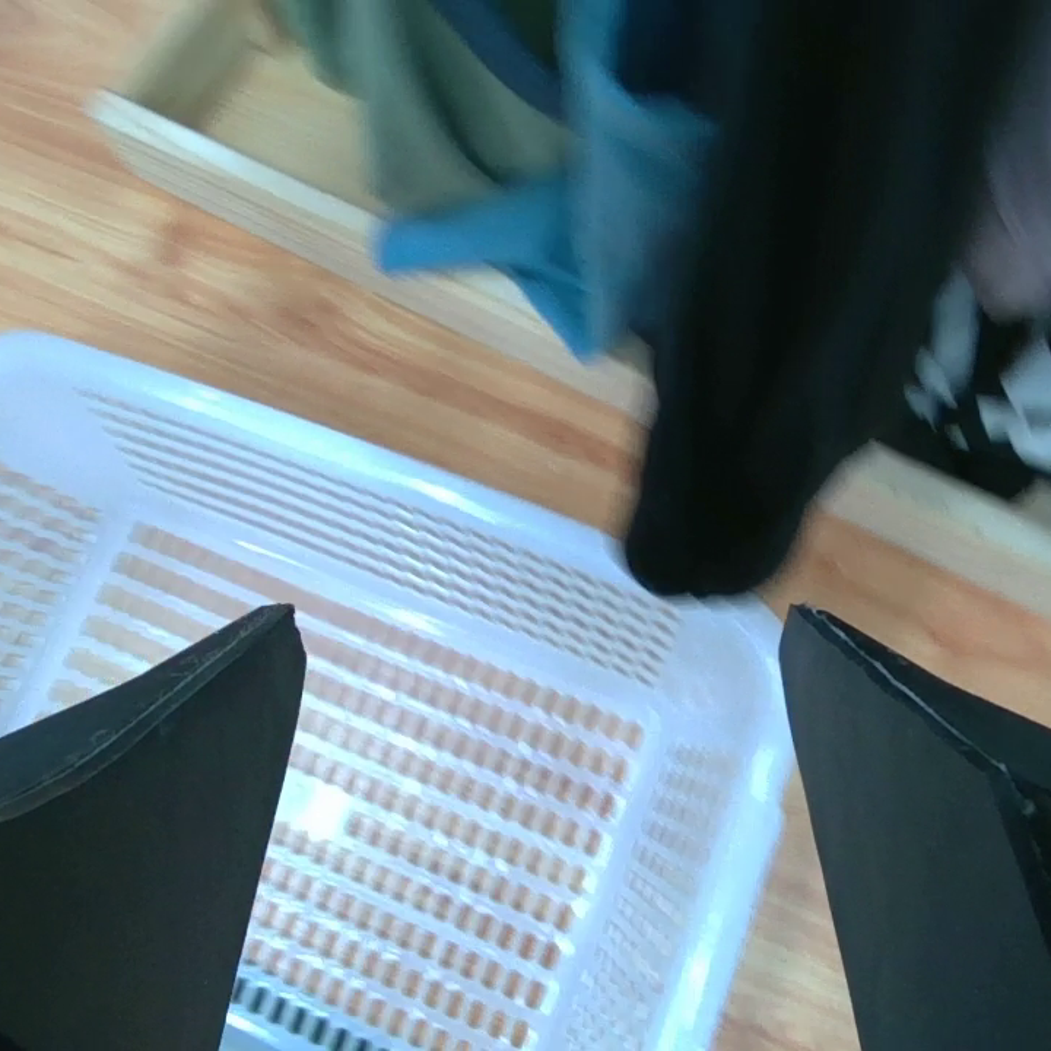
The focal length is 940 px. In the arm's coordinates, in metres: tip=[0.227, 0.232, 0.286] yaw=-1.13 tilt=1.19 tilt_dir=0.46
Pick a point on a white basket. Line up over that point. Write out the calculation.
White basket: pixel (530, 815)
Going straight down, the gripper lands at: (582, 753)
Gap right in the picture ≈ -0.023 m
Gap up in the picture ≈ -0.025 m
Picture right, in the arm's axes = (cos(yaw), sin(yaw)) = (cos(-1.13), sin(-1.13)) = (0.427, -0.904)
Picture up, in the arm's axes = (-sin(yaw), cos(yaw)) = (0.904, 0.427)
Move = gap right × picture right + gap up × picture up = -0.023 × (0.427, -0.904) + (-0.025) × (0.904, 0.427) = (-0.032, 0.010) m
New position = tip + move = (0.227, 0.232) + (-0.032, 0.010) = (0.195, 0.242) m
Distance to move = √((-0.032)² + 0.010²) = 0.034 m
Lined up before moving (within 0.02 m)? 0.034 ≥ 0.02, so no
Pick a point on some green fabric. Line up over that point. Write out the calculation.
Green fabric: pixel (459, 140)
Going straight down, the gripper lands at: (582, 753)
Gap right in the picture ≈ -0.037 m
Gap up in the picture ≈ 0.210 m
Picture right, in the arm's axes = (cos(yaw), sin(yaw)) = (cos(-1.13), sin(-1.13)) = (0.427, -0.904)
Picture up, in the arm's axes = (-sin(yaw), cos(yaw)) = (0.904, 0.427)
Move = gap right × picture right + gap up × picture up = -0.037 × (0.427, -0.904) + 0.210 × (0.904, 0.427) = (0.174, 0.123) m
New position = tip + move = (0.227, 0.232) + (0.174, 0.123) = (0.401, 0.355) m
Distance to move = √(0.174² + 0.123²) = 0.213 m
Lined up before moving (within 0.02 m)? 0.213 ≥ 0.02, so no
